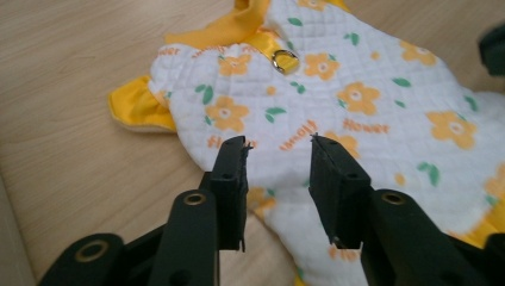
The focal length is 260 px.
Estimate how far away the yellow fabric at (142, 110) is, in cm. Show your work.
True size ≈ 2.9 cm
Opposite edges: (121, 122), (158, 103)
Size in the image = √((158 − 121)² + (122 − 103)²) = 42 px
Depth = focal length × true size ÷ size in the image = 260 × 2.9 ÷ 42 = 18.0 cm
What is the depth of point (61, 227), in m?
0.152
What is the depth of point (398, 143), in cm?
16.4
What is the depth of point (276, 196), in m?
0.148
